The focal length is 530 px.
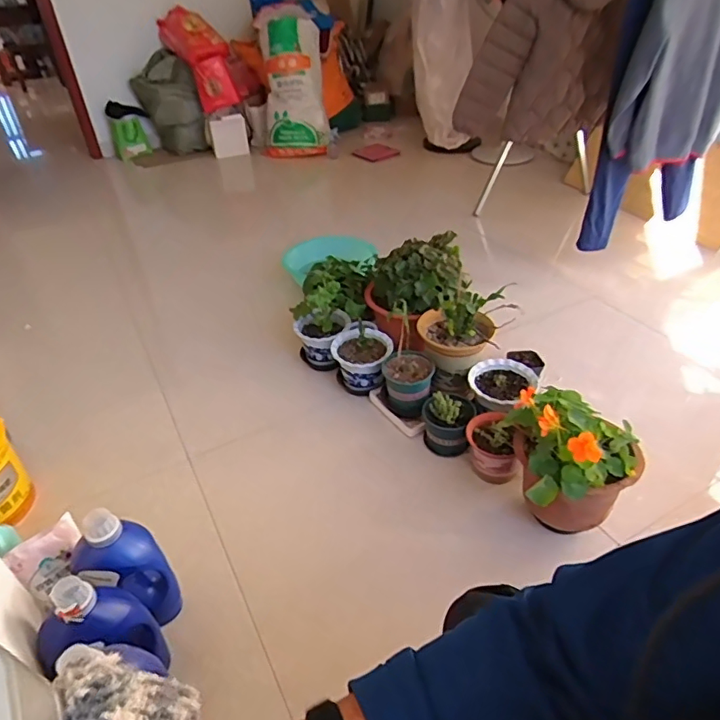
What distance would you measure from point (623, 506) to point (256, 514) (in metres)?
0.921

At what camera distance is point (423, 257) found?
164.1 centimetres

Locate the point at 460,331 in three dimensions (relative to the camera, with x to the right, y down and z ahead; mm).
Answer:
(286, -80, 1524)

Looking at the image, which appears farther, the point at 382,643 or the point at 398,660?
the point at 382,643

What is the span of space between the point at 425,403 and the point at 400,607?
53.9 cm

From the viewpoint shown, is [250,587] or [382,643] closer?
[382,643]

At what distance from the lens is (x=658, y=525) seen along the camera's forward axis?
131.1 cm

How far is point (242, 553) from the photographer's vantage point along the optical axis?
125.4 cm

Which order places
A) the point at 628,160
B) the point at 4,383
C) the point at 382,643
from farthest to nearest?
the point at 4,383 → the point at 628,160 → the point at 382,643

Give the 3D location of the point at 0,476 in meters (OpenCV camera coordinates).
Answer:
(-0.891, 0.288, 1.322)

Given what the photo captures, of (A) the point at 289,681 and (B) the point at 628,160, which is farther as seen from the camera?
(B) the point at 628,160

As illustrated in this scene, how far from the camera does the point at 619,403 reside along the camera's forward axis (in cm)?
166.6

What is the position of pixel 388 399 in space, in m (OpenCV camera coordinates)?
(0.084, 0.119, 1.597)

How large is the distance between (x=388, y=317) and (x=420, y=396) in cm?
27.8

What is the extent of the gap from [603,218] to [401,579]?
4.555 ft

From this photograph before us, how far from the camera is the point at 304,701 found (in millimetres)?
984

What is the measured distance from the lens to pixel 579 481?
1.045 metres

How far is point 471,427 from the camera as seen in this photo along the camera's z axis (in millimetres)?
1338

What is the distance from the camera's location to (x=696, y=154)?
1.779 metres

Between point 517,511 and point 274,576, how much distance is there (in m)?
0.612

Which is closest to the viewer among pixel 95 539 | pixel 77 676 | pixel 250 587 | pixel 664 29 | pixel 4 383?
pixel 77 676

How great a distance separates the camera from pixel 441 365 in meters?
1.550

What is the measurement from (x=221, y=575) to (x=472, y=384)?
821 millimetres
